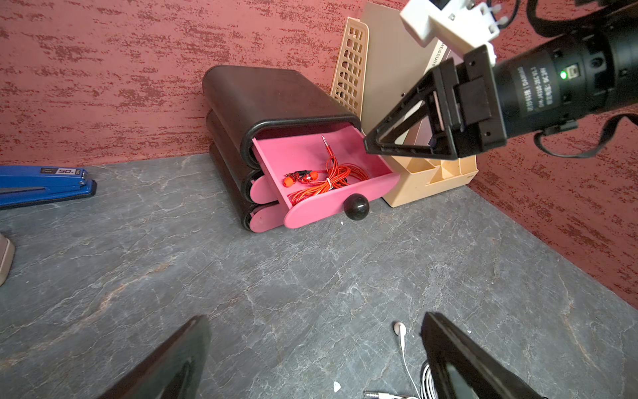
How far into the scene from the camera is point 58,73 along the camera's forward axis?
339mm

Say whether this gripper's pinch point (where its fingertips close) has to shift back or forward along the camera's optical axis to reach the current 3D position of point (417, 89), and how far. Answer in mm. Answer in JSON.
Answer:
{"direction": "forward", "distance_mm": 80}

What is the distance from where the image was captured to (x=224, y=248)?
1.130ft

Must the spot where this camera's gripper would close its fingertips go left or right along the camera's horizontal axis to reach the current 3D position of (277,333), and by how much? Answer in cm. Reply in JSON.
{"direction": "left", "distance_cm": 4.9}

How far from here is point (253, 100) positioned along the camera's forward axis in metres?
0.296

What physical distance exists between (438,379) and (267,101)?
0.307 metres

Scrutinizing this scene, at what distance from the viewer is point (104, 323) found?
0.247 m

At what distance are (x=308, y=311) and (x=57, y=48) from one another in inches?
19.81

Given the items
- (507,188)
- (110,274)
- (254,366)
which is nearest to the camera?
(254,366)

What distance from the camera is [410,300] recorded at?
1.139 feet

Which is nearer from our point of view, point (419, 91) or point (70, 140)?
point (419, 91)

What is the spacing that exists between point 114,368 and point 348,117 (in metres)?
0.385

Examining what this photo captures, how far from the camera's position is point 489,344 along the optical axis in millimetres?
324

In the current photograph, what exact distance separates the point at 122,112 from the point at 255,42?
27.5 centimetres

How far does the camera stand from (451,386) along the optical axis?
8.0 centimetres

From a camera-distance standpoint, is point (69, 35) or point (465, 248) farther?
point (465, 248)

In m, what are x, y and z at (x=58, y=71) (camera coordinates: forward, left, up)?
(0.337, 0.389, 0.178)

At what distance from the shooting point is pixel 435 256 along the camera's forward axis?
42.6cm

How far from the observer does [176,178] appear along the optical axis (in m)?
0.429

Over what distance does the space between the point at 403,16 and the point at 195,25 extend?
0.365 m

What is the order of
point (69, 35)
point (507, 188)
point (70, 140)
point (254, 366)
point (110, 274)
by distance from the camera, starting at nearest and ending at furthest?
point (254, 366) < point (110, 274) < point (69, 35) < point (70, 140) < point (507, 188)

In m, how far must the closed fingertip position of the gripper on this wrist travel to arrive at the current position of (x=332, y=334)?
0.227

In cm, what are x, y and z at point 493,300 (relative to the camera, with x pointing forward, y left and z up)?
(38.2, -30.3, -16.4)

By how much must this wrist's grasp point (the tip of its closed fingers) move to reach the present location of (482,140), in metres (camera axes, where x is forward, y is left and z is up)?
(0.061, -0.116, 0.088)

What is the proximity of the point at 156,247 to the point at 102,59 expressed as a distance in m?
0.293

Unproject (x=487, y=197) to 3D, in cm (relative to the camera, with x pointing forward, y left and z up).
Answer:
(67.0, -51.3, 0.1)

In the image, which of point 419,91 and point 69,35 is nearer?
point 419,91
